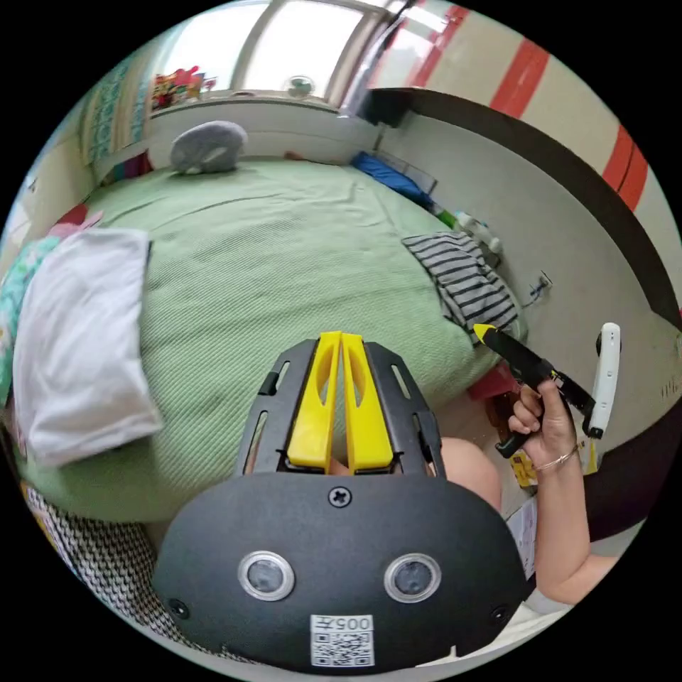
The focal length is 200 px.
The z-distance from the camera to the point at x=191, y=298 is 12 in.
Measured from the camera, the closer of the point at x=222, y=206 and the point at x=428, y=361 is the point at x=428, y=361.
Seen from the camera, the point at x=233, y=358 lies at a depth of 11 in.
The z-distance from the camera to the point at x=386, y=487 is 2 in.
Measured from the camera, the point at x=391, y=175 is 41 in away.
